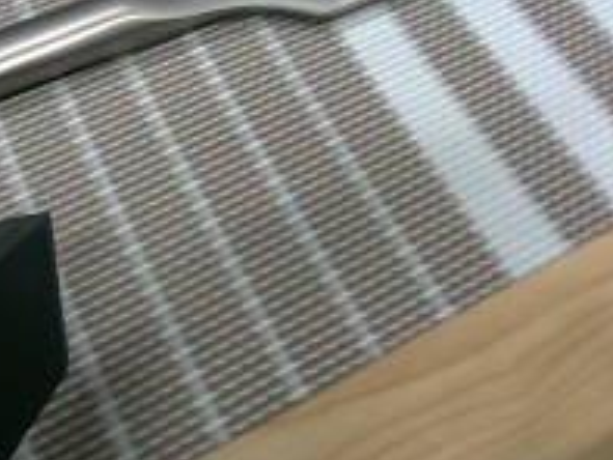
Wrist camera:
the point at (287, 343)–the point at (350, 225) distance (cm)	2.2
the point at (592, 299)–the point at (430, 156) distance (cm)	3.5
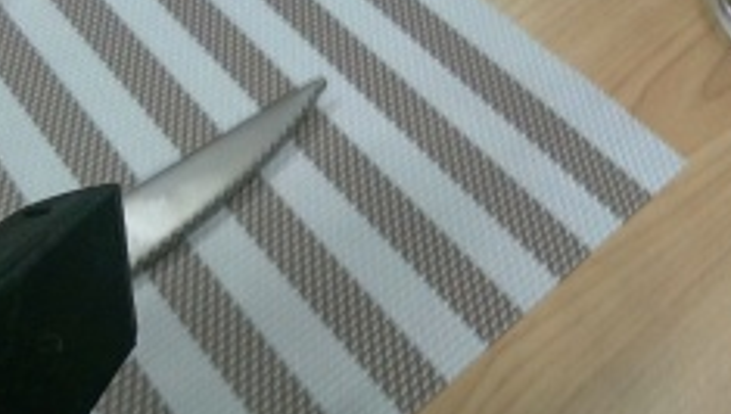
the point at (536, 23)–the point at (465, 42) distance (cm)	2.2
the point at (284, 231)–the point at (717, 278) distance (cm)	9.9
